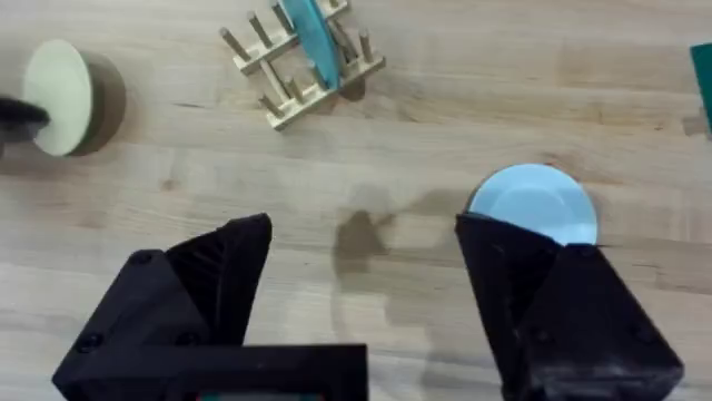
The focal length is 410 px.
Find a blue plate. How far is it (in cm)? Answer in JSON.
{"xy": [534, 203], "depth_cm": 37.7}
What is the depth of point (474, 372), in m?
0.38
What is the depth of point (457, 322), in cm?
37.9
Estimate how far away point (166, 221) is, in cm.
41.1
